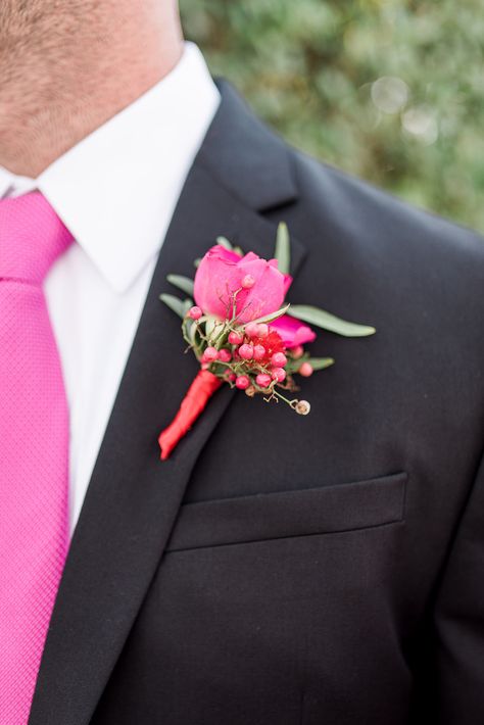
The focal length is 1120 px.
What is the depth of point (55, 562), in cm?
49.6
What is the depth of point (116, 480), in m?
0.50
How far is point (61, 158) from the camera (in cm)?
54.9
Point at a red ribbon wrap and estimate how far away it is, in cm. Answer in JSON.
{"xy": [189, 411], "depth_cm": 50.9}
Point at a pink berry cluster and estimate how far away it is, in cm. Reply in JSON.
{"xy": [252, 356], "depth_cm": 46.1}
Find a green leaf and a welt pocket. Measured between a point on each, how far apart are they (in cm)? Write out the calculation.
Green leaf: pixel (329, 322), depth ≈ 51.9 cm
Welt pocket: pixel (291, 514), depth ≈ 51.3 cm
Offset in the image plane ≈ 9.0 cm
Depth offset = 51.9 − 51.3 = 0.6 cm
Distance = √(offset in the image plane² + depth offset²) = √(9.0² + 0.6²) = 9.0 cm
